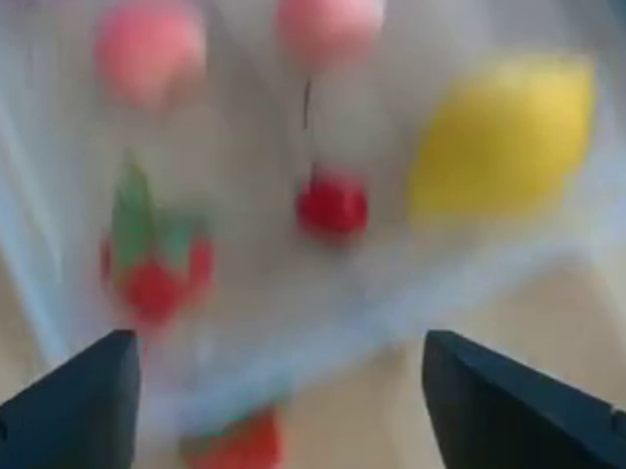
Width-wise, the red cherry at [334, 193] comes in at 2.2 centimetres.
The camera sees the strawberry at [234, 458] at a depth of 17.8 centimetres.
